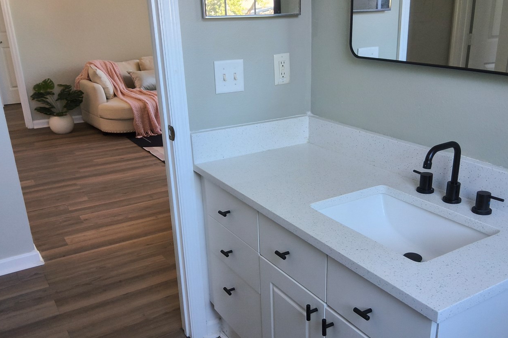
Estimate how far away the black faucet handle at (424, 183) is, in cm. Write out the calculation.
Endpoints: (423, 171), (423, 193)
Real span ≈ 7.0 cm
Apparent span = 193 - 171 = 22 px
Focal length ≈ 470 px
Distance = focal length * real span / apparent span = 470 * 7.0 / 22 = 149.5 cm
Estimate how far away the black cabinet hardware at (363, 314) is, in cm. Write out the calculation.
Endpoints: (352, 310), (372, 311)
Real span ≈ 4.4 cm
Apparent span = sqrt((372 - 352)^2 + (311 - 310)^2) = 20 px
Distance = focal length * real span / apparent span = 470 * 4.4 / 20 = 103.4 cm
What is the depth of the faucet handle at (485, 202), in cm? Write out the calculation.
Endpoints: (476, 192), (504, 200)
Real span ≈ 7.9 cm
Apparent span = sqrt((504 - 476)^2 + (200 - 192)^2) = 29 px
Distance = focal length * real span / apparent span = 470 * 7.9 / 29 = 128.0 cm
